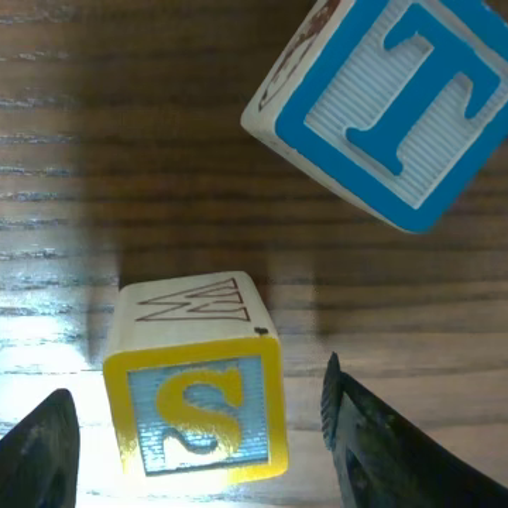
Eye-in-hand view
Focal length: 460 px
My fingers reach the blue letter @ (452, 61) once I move 1.4 inches to the right, 2.7 inches up and 0.1 inches back.
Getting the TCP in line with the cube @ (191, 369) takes 0.0 inches to the right and 0.9 inches up.
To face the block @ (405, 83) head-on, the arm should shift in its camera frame up.
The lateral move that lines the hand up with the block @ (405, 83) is 1.2 inches to the right.
